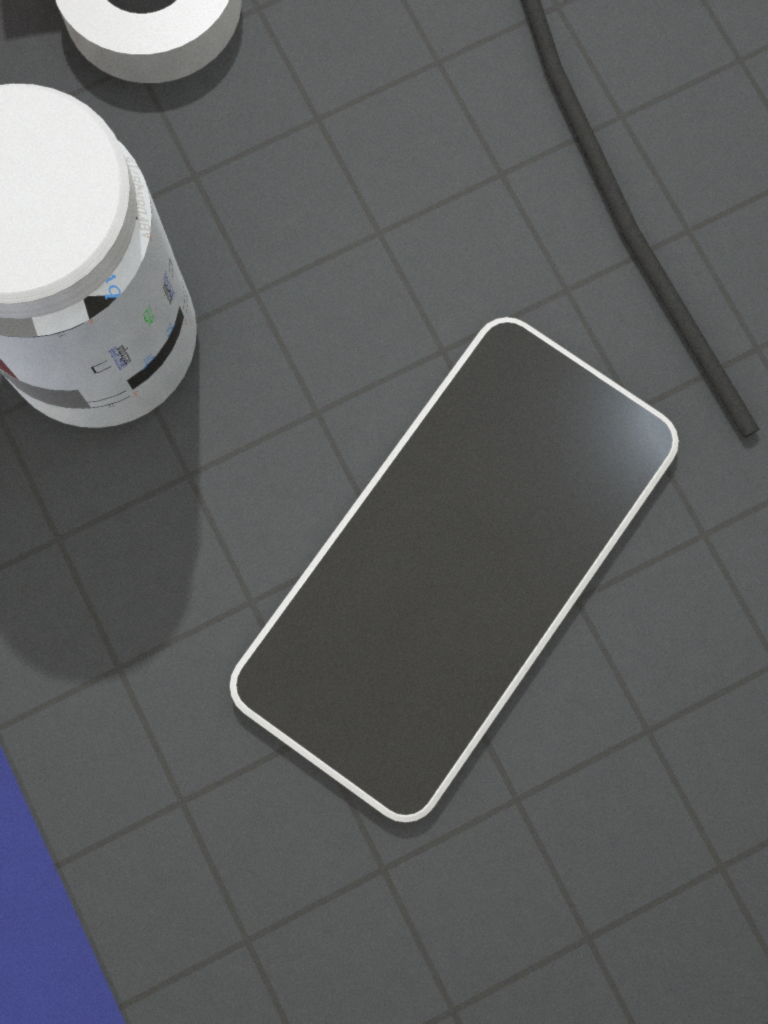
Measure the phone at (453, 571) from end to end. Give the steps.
Real span ≈ 15.0 cm
Edge pixels: (315, 763), (598, 372)
Span in the image = sqrt((598 - 315)^2 + (763 - 372)^2) = 483 px
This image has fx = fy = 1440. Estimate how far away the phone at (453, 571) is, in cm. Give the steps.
Distance = focal length * real span / span in the image = 1440 * 15.0 / 483 = 44.7 cm
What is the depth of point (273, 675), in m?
0.434
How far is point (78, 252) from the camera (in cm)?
34.7
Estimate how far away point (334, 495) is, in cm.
45.3
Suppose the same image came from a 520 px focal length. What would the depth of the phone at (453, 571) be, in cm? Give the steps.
Distance = focal length * real span / span in the image = 520 * 15.0 / 483 = 16.1 cm
